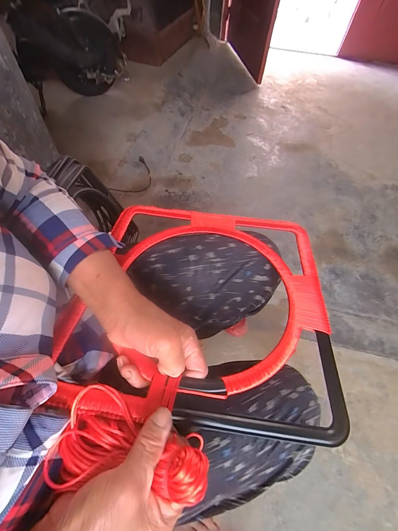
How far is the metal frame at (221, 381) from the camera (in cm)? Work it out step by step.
Endpoints: (54, 328), (330, 328)
Actual span ≈ 38.4 cm
Span in pixels = 330 - 54 = 276 px
Focal length ≈ 240 px
Distance from the camera = focal length · actual span / span in pixels = 240 · 38.4 / 276 = 33.4 cm
